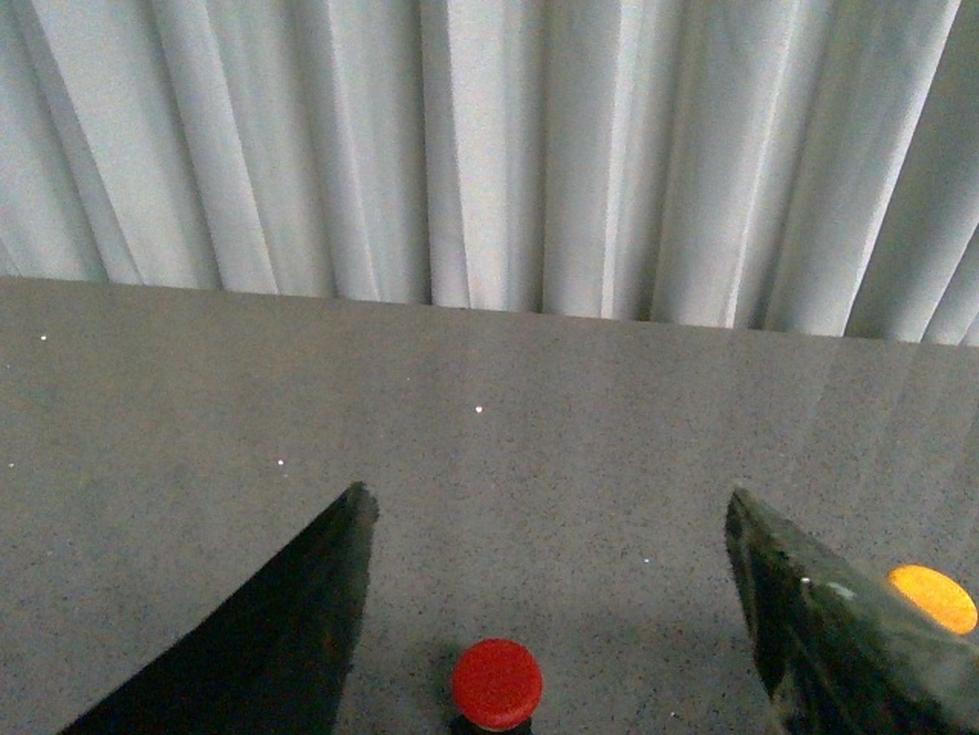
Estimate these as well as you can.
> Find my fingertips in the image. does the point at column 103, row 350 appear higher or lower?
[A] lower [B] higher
[B] higher
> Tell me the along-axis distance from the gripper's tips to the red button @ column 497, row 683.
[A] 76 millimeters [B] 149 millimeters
[A] 76 millimeters
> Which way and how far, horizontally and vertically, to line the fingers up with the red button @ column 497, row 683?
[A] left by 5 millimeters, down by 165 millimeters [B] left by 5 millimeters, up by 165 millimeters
[A] left by 5 millimeters, down by 165 millimeters
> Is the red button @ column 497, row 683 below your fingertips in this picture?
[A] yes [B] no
[A] yes
